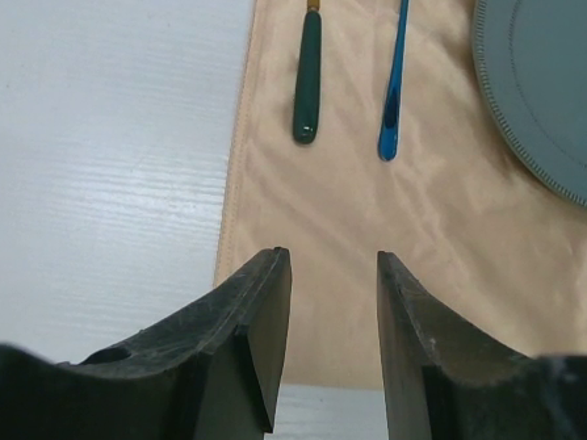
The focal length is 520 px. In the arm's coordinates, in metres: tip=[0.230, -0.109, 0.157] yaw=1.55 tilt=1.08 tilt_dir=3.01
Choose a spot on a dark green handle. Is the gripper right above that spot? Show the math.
Dark green handle: pixel (306, 105)
Going straight down, the gripper lands at: (288, 274)
Gap right in the picture ≈ 0.006 m
Gap up in the picture ≈ 0.097 m
Picture right, in the arm's axes = (cos(yaw), sin(yaw)) = (cos(1.55), sin(1.55)) = (0.021, 1.000)
Picture up, in the arm's axes = (-sin(yaw), cos(yaw)) = (-1.000, 0.021)
Move = gap right × picture right + gap up × picture up = 0.006 × (0.021, 1.000) + 0.097 × (-1.000, 0.021) = (-0.097, 0.008) m
Target = tip + move = (0.230, -0.109) + (-0.097, 0.008) = (0.133, -0.101) m
Length of the move = √((-0.097)² + 0.008²) = 0.097 m
Lined up (within 0.02 m)? 0.097 ≥ 0.02, so no
